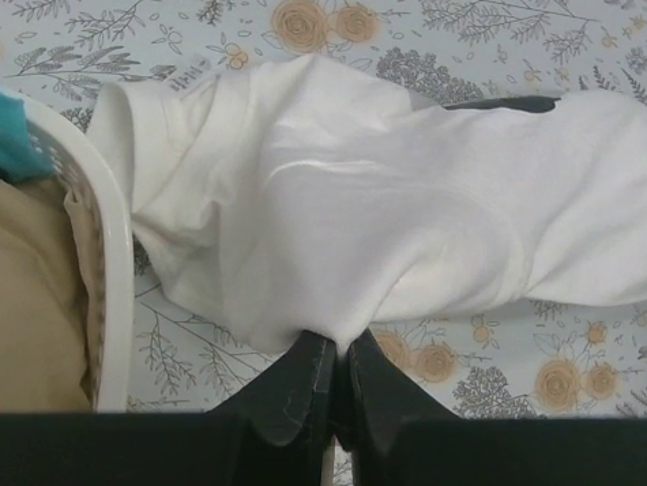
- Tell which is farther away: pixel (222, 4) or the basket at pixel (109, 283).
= pixel (222, 4)
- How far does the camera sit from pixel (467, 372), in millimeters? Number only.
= 379
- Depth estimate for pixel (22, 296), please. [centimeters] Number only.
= 24.0
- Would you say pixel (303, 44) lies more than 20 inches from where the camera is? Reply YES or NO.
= NO.
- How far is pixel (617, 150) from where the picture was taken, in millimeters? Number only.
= 368
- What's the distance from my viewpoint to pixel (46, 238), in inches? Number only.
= 10.0
